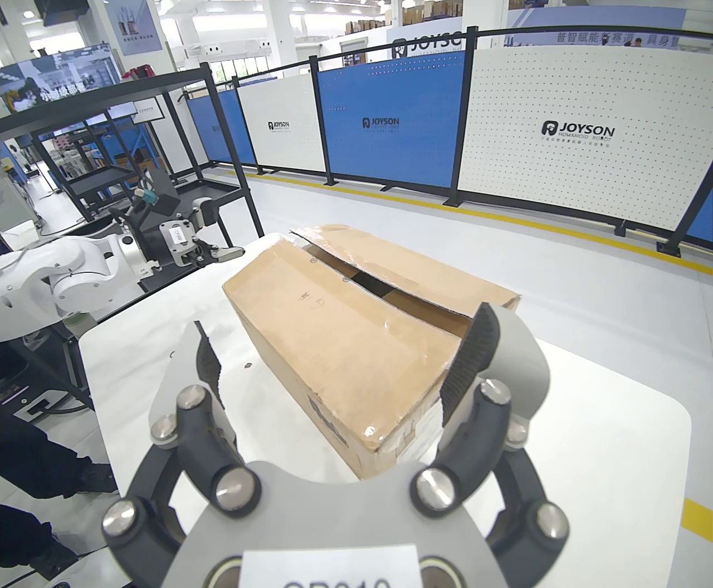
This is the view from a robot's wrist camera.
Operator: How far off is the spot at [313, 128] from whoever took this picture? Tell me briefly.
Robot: Roughly 2.78 meters from the viewpoint.
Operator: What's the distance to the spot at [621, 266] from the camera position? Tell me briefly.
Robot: 1.53 meters.
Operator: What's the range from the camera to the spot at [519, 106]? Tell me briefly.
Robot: Estimated at 1.72 meters.
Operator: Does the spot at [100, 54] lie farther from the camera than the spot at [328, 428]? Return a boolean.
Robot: true
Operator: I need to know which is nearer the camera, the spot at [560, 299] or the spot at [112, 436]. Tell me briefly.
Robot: The nearer one is the spot at [112, 436].
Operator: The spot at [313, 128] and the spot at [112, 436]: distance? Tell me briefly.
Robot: They're about 3.10 meters apart.
